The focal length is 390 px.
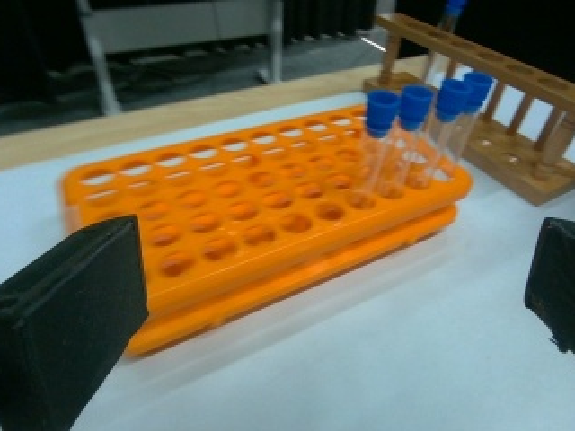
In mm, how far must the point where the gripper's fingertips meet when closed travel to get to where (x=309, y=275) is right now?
119

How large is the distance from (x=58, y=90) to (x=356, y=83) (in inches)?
68.49

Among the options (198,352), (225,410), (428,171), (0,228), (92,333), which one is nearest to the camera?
(92,333)

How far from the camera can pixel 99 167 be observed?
248 mm

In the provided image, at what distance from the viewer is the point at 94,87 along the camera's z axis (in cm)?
183.8

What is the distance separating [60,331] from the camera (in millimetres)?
62

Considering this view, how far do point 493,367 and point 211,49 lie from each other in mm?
2253

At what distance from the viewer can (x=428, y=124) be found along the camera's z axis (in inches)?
8.73

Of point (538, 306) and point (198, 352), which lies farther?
point (198, 352)

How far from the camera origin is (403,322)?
22.9 centimetres

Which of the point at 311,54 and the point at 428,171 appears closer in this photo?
the point at 428,171

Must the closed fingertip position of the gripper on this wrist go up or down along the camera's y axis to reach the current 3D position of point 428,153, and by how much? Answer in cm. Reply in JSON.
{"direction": "up", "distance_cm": 4.5}

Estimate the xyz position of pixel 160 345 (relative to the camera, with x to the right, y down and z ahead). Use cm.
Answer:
(-6.9, 7.1, 21.4)

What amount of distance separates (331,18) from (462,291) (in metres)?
2.502

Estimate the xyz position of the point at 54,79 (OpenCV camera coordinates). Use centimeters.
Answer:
(-109.9, -64.2, 186.4)

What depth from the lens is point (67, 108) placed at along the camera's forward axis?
1680mm

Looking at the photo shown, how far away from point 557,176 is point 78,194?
365mm

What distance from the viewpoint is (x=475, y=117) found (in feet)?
0.747

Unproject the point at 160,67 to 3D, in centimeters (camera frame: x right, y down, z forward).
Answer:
(-64.7, -76.0, 201.2)

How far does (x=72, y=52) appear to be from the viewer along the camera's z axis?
1.872 metres

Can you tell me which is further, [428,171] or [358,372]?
[428,171]

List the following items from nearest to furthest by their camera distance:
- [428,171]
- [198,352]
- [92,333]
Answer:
[92,333], [198,352], [428,171]

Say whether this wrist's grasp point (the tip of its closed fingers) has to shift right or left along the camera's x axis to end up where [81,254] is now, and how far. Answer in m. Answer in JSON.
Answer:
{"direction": "left", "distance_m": 0.049}

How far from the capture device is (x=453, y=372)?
207 millimetres

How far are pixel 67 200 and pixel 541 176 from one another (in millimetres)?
349

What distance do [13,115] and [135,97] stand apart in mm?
480

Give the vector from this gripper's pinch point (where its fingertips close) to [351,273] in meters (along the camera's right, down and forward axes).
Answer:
(0.029, 0.031, 0.143)
